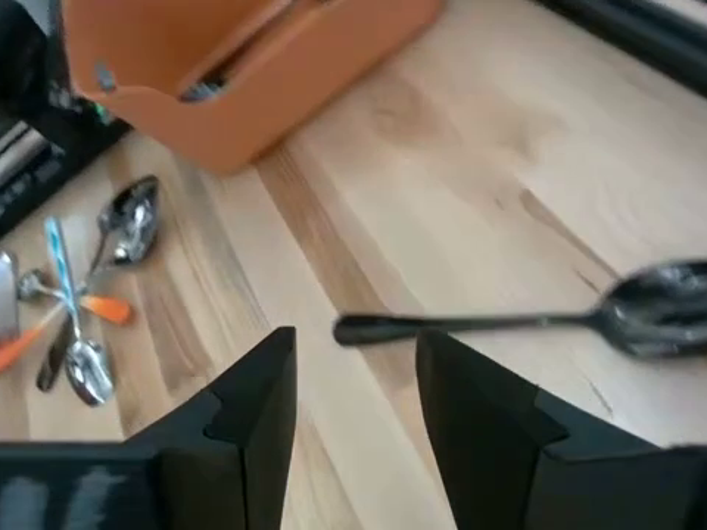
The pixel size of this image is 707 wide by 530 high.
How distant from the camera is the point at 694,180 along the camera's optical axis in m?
0.250

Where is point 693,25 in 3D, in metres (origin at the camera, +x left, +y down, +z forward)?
(-0.179, -0.127, 0.268)

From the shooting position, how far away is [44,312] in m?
0.403

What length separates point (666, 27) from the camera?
27.8 centimetres

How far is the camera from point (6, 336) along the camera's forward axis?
403mm

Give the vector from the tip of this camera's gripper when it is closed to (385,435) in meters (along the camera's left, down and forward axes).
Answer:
(-0.015, 0.071, 0.144)

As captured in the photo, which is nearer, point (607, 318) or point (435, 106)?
point (607, 318)

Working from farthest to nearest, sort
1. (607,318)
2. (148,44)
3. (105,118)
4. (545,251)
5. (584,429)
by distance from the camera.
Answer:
(105,118)
(148,44)
(545,251)
(607,318)
(584,429)

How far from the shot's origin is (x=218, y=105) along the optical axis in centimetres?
31.1

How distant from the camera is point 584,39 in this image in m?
0.309

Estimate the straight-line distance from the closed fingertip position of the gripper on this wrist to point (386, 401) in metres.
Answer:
0.161

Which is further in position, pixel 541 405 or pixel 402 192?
pixel 402 192

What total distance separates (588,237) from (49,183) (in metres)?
0.491

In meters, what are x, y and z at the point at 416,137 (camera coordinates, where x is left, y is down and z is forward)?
(-0.041, -0.086, 0.328)

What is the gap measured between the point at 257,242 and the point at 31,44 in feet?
0.917

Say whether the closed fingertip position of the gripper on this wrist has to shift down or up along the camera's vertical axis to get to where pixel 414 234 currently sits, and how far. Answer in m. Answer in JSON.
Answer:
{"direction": "up", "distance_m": 0.038}

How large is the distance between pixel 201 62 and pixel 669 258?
411 mm

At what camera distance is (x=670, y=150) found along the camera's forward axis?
260 millimetres

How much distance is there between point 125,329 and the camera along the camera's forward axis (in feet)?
1.173

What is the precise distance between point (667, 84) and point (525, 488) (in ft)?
0.953

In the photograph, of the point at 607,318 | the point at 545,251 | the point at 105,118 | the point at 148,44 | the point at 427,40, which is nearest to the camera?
the point at 607,318

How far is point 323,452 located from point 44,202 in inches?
16.39

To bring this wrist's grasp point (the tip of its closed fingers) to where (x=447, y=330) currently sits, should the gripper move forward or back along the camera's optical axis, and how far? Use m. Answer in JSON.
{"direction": "forward", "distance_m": 0.155}

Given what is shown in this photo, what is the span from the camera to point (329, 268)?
31.0 centimetres

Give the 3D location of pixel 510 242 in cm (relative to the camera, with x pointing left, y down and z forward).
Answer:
(-8.6, -1.3, 27.2)

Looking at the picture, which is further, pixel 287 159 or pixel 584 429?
pixel 287 159

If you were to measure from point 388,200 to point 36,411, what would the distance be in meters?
0.322
